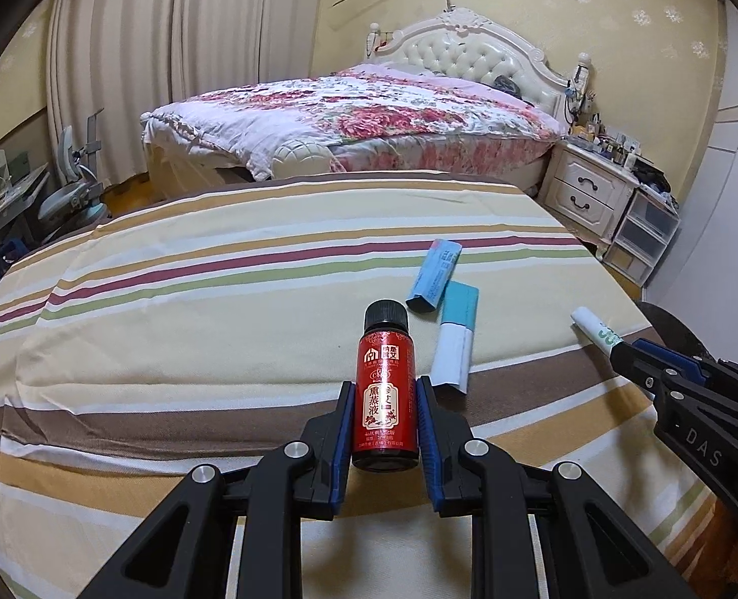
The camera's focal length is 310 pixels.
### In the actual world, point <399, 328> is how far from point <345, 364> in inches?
1.8

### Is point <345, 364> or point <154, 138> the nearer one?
point <345, 364>

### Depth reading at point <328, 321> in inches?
7.0

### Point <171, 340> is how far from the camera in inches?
6.3

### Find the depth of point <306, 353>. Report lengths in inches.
6.4

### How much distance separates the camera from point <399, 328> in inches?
5.0

